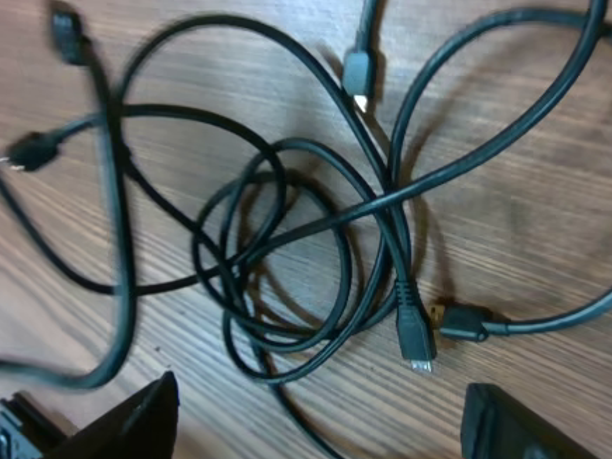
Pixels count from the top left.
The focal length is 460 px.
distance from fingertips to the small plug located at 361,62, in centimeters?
I estimate 16 centimeters.
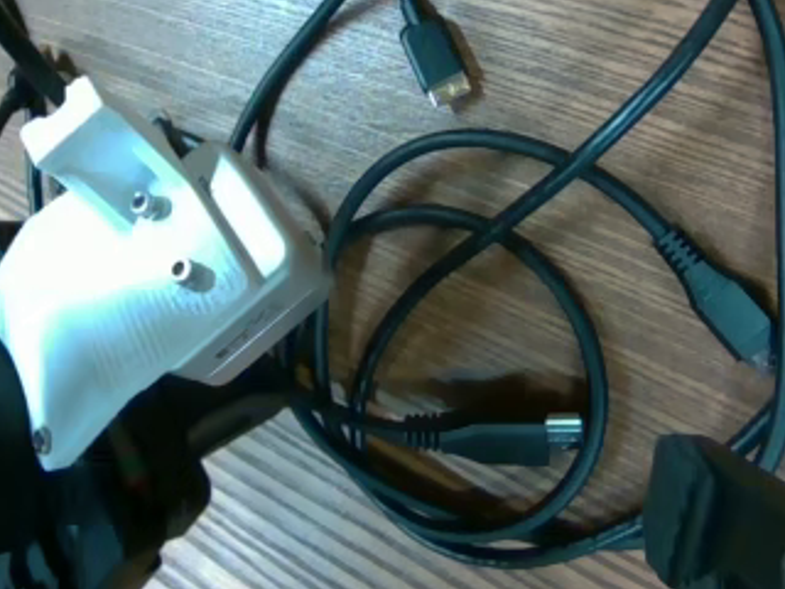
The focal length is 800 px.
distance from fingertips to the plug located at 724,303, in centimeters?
I estimate 16 centimeters.
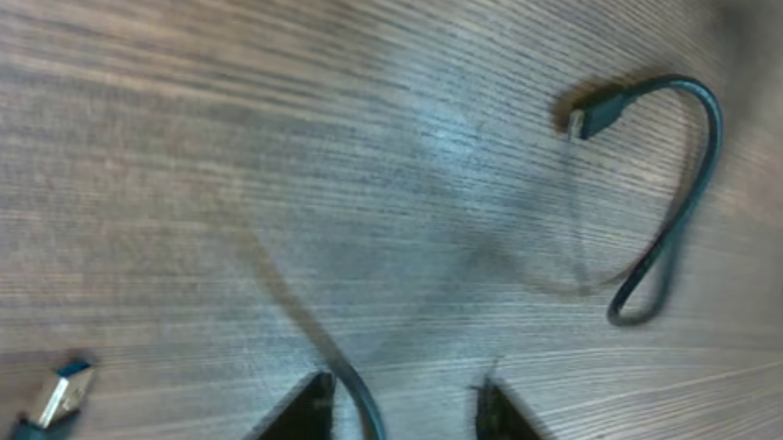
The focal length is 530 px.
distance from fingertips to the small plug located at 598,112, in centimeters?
I estimate 15 centimeters.
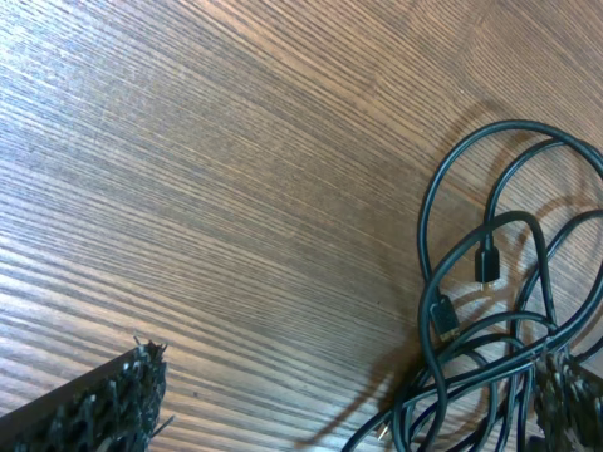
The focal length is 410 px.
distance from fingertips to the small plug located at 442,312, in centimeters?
I estimate 17 centimeters.
